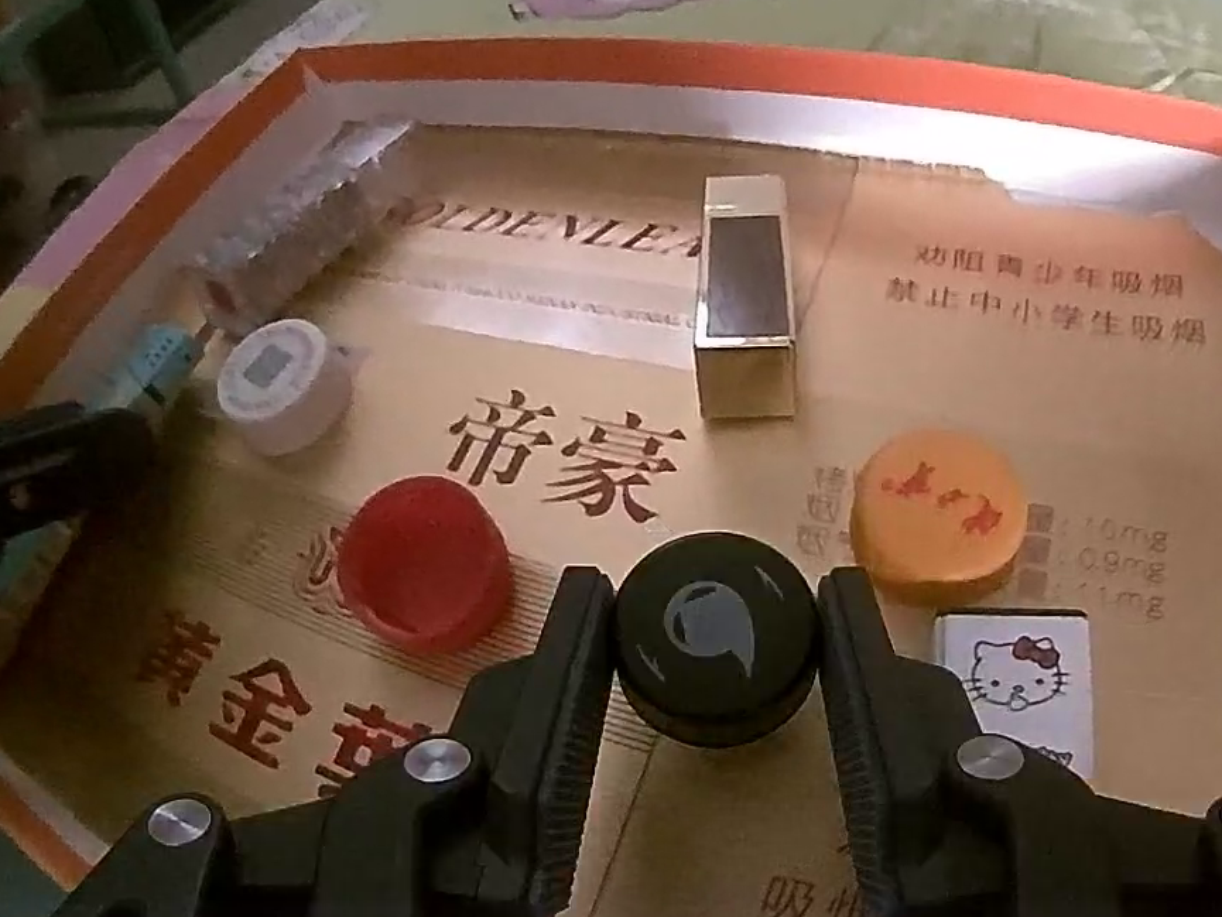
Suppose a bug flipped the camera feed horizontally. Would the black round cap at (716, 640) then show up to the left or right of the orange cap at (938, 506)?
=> right
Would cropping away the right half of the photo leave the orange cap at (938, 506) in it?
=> no
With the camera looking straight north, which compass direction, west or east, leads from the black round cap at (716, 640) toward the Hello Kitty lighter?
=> east
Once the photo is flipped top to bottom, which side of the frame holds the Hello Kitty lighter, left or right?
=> right
